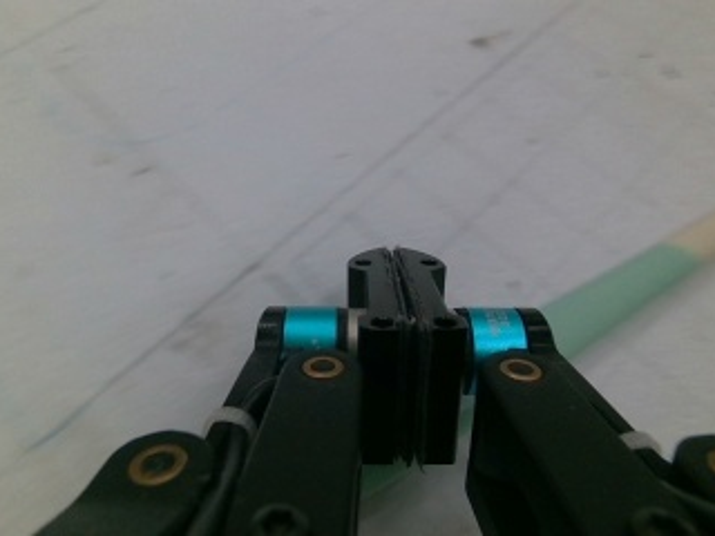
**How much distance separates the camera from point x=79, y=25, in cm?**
I'd estimate 16.7 cm.

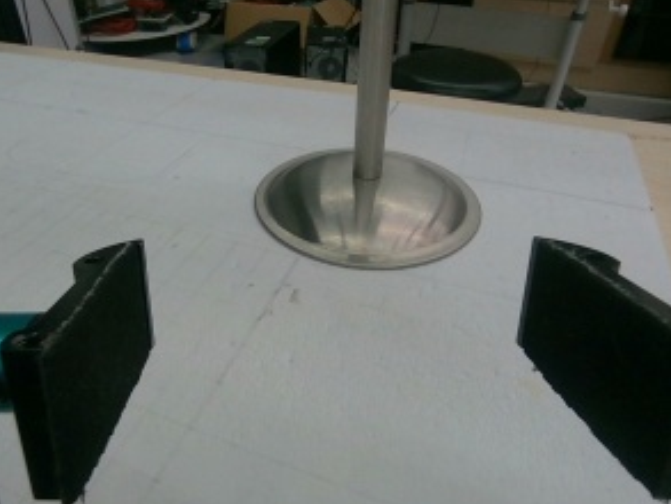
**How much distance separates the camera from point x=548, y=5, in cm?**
I'd estimate 186.7 cm.

